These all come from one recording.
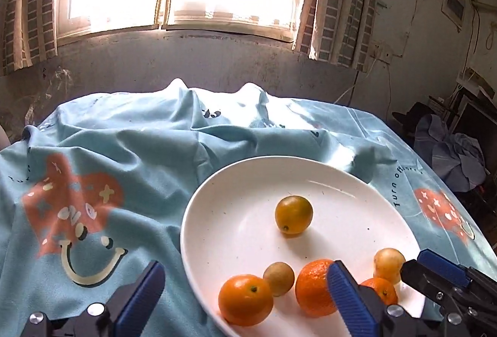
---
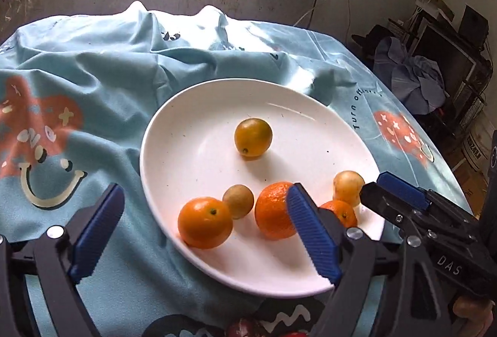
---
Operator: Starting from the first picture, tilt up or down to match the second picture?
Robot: Down.
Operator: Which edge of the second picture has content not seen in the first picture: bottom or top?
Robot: Bottom.
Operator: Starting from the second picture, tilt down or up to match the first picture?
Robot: Up.
